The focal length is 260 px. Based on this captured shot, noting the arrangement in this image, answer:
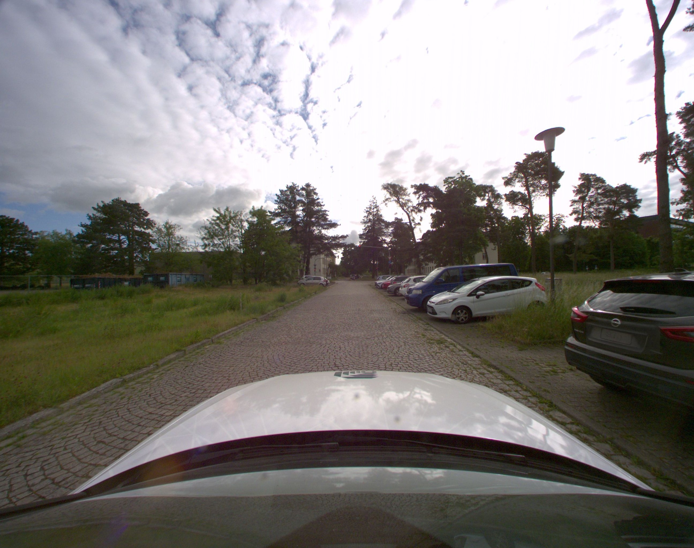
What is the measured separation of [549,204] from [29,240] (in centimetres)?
9658

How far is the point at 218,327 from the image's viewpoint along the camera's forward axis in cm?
765

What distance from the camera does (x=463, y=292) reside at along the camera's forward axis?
8555mm

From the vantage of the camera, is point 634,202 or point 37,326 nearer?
point 37,326

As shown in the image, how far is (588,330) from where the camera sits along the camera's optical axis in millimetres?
3089

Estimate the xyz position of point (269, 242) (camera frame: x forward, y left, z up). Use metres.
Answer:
(33.48, 10.65, 3.76)

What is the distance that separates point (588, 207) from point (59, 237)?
379 ft

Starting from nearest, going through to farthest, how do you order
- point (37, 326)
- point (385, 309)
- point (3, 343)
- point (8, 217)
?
point (3, 343)
point (37, 326)
point (385, 309)
point (8, 217)

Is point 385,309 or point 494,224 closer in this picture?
point 385,309

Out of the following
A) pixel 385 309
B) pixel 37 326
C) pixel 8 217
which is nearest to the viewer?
pixel 37 326

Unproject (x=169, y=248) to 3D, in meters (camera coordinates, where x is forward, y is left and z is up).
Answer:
(59.95, 42.14, 5.51)

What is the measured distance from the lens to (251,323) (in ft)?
29.6

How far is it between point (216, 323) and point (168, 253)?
60728mm

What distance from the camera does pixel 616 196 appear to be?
4799 centimetres

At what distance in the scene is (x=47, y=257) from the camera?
5572 cm

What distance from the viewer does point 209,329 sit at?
7301mm

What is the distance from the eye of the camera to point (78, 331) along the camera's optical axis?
7.22 meters

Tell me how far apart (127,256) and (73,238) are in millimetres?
18867

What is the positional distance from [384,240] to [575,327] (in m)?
70.2

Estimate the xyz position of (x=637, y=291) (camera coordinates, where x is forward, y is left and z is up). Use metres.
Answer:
(3.06, -3.36, -0.22)

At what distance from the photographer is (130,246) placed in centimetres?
5298

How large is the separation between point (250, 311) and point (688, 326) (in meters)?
10.9

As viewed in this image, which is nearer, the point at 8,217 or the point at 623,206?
the point at 623,206
